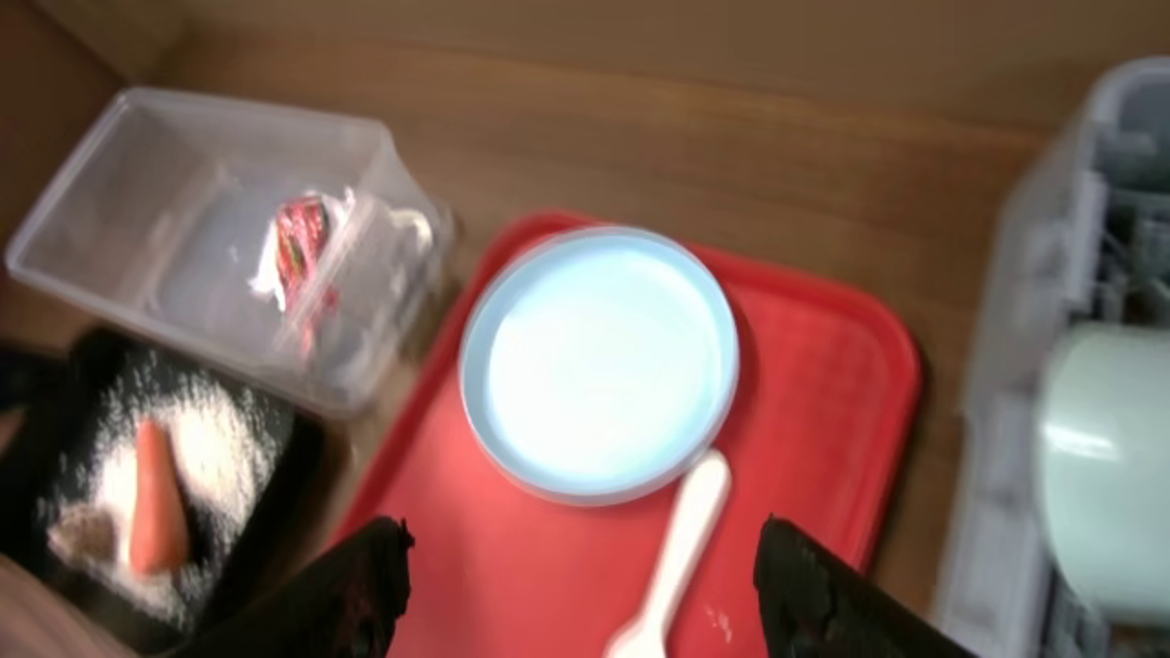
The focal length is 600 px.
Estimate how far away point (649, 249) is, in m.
0.41
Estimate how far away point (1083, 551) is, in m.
0.21
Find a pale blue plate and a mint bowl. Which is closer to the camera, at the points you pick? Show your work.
Pale blue plate: at (600, 359), depth ≈ 40.3 cm
Mint bowl: at (1106, 456), depth ≈ 20.8 cm
Comparison: 20.8 < 40.3
Answer: mint bowl
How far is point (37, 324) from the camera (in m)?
0.59
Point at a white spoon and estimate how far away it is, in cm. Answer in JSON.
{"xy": [677, 547], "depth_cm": 34.0}
